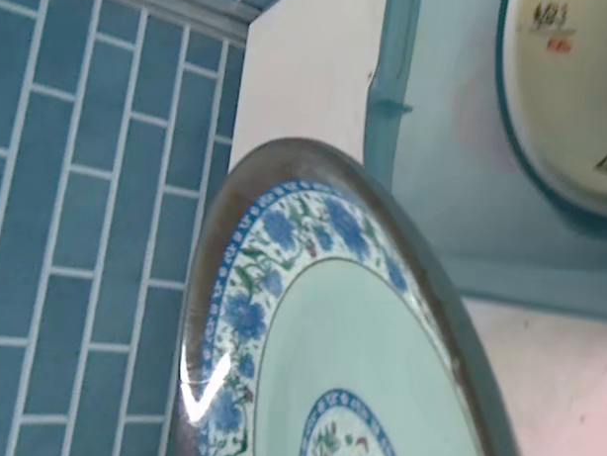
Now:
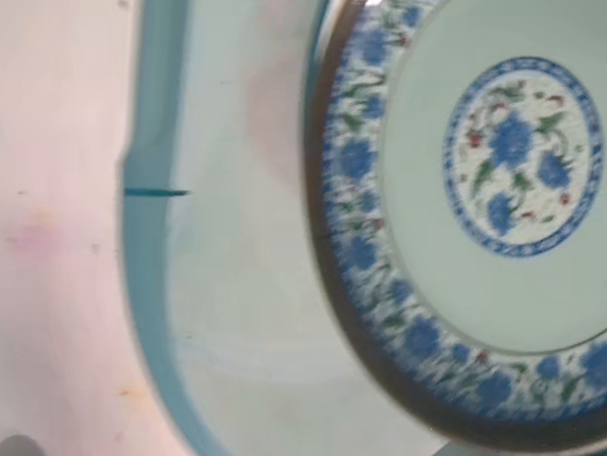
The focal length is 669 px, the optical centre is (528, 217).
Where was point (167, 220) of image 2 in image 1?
[398, 129]
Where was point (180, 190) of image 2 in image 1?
[409, 107]
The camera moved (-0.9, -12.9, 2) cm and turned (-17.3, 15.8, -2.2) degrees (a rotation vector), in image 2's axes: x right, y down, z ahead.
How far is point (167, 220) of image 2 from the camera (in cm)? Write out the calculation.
Match in image 1: (398, 129)
Lens distortion: small
Without the rotation = (398, 129) rotated by (17.3, -15.8, 2.2) degrees = (173, -126)
Disparity in y = -126 - 220 = -346 px
Pixels from centre = -126 - 217 = -343 px
Depth = (focal length * move down - pixels from centre * move ahead) / disparity = (669 * (-12.9) - (-343) * 2) / (-346) = (-8630.1 - (-686)) / (-346) = -7944.1 / (-346) = 23.0 cm
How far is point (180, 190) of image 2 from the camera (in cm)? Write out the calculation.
Match in image 1: (409, 107)
Lens distortion: small, but non-square pixels can throw off triangulation
Depth ≈ 23.9 cm
